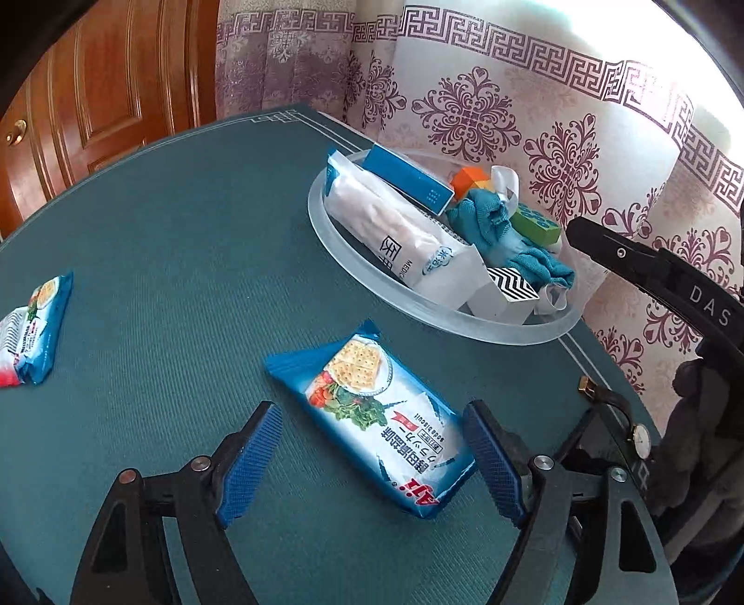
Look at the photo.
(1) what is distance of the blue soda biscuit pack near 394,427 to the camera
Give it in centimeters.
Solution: 11.0 centimeters
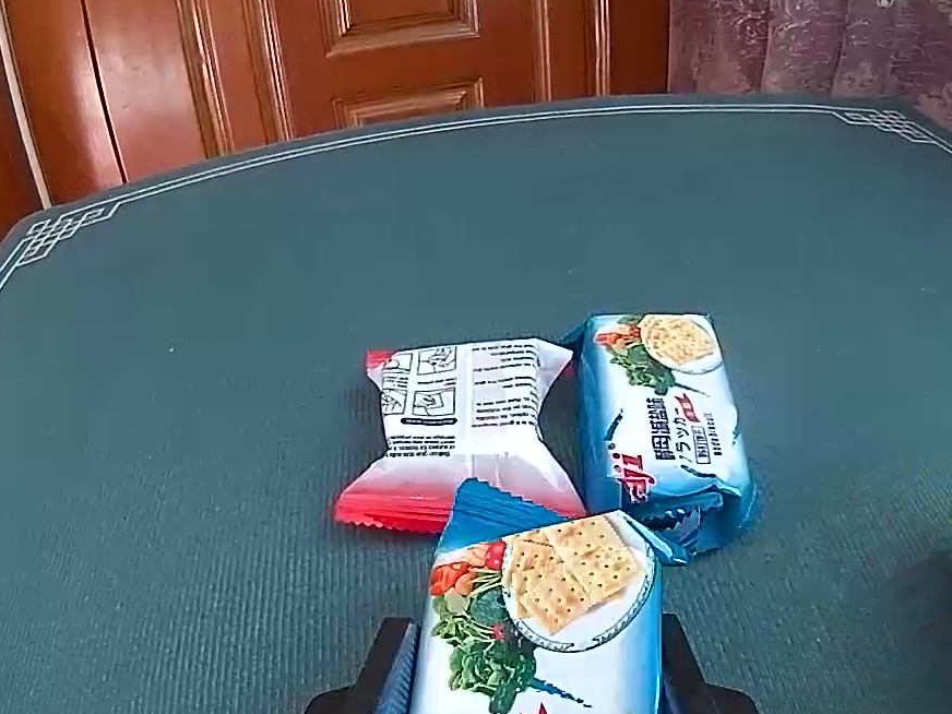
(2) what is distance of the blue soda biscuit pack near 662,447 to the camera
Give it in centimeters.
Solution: 17.6 centimeters
